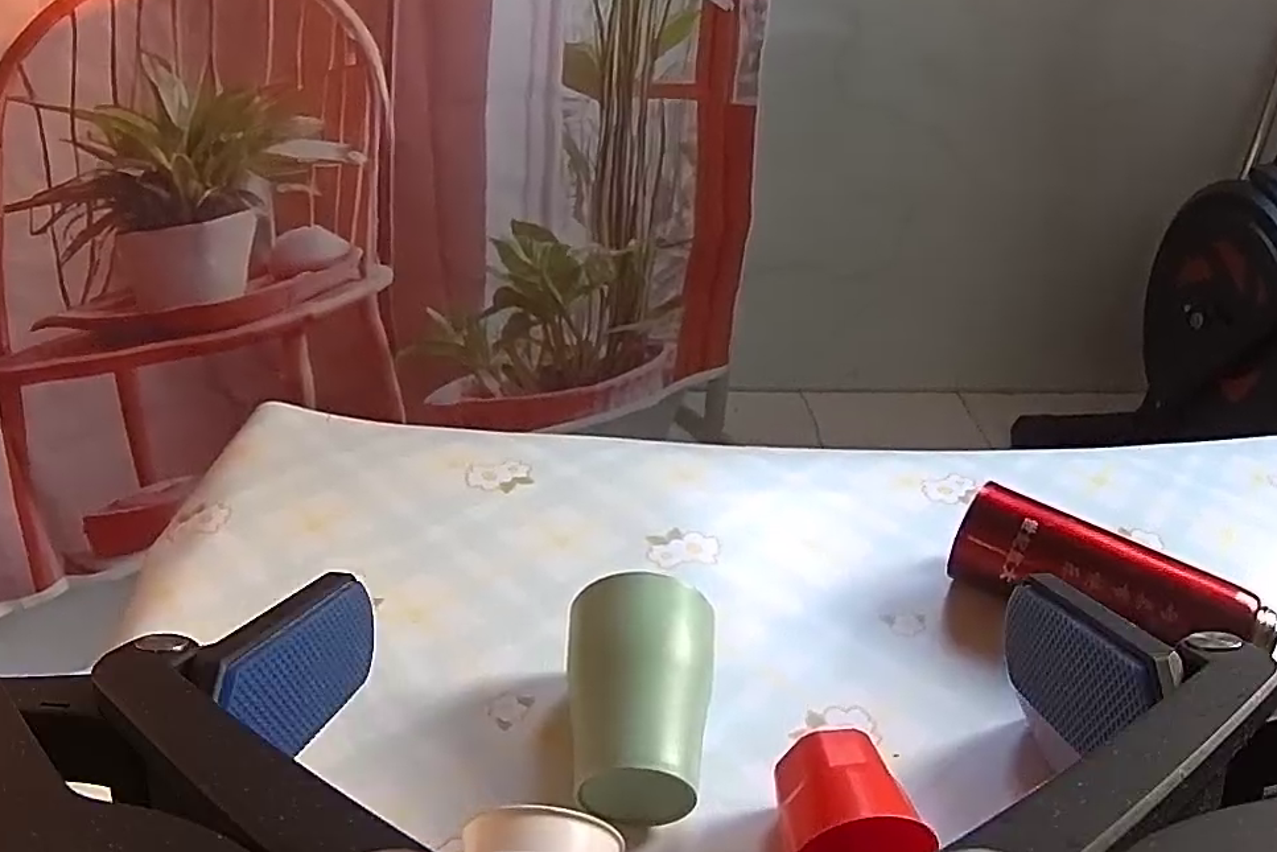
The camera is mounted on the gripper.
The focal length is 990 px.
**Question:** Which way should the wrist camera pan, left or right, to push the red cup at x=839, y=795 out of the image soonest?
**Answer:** left

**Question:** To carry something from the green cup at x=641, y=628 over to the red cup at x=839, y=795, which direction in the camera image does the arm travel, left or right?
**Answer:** right

